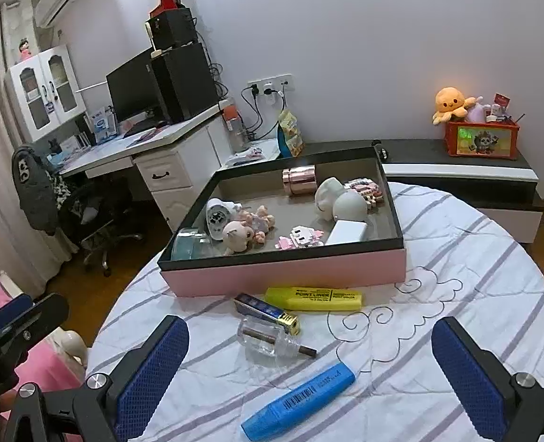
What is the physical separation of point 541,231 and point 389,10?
130.7 centimetres

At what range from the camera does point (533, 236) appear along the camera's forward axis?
88.9 centimetres

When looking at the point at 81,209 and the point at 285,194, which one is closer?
the point at 285,194

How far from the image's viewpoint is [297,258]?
11.17 inches

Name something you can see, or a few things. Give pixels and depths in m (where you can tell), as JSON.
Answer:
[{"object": "copper-coloured cylinder", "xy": [298, 180], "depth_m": 0.445}, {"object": "dark blue box", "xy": [267, 312], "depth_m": 0.278}, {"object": "striped quilt", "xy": [456, 253], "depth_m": 0.278}, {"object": "yellow highlighter", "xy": [314, 299], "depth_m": 0.280}, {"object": "clear glass bottle", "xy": [267, 341]}, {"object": "white block", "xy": [348, 233], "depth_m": 0.326}]

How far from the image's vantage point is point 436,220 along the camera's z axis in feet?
1.081

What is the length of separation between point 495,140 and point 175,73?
144.9 cm

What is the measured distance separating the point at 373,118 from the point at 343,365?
4.345ft

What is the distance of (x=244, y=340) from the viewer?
0.855 ft

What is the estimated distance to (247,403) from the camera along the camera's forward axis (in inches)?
8.60

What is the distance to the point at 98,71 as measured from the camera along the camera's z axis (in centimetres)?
174.6

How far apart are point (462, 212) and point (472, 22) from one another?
1.160 metres

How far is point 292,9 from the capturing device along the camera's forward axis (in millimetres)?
1116

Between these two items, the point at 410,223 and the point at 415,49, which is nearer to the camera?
the point at 410,223

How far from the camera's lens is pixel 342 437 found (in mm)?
171

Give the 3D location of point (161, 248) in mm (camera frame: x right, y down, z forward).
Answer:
(-737, 173, 1843)

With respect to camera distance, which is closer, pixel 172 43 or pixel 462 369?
pixel 462 369

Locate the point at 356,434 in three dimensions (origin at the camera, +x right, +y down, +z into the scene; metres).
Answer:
(0.059, 0.161, 0.170)
